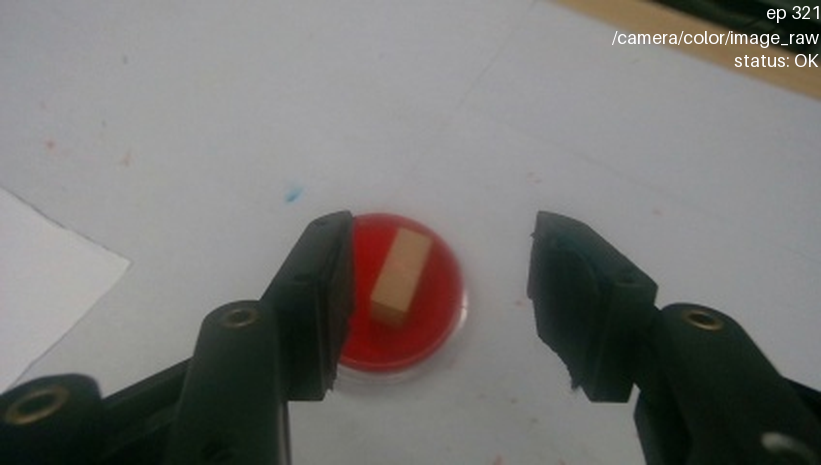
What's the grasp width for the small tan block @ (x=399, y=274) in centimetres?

approximately 1.7 centimeters

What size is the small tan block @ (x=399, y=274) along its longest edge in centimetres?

approximately 4.0 centimeters

